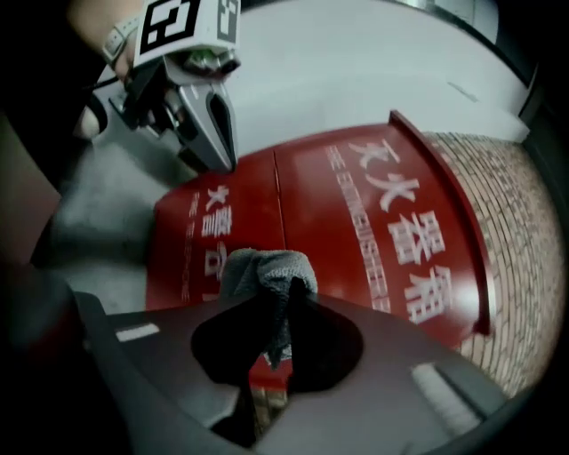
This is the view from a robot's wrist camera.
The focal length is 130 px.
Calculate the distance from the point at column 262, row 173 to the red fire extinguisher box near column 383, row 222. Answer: 17.1cm
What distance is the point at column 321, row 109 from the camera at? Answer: 32.7cm
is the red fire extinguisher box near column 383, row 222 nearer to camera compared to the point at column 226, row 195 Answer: yes
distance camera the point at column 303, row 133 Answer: 39.8cm
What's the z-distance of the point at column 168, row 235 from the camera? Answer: 21.7cm
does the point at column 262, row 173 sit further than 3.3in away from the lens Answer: yes
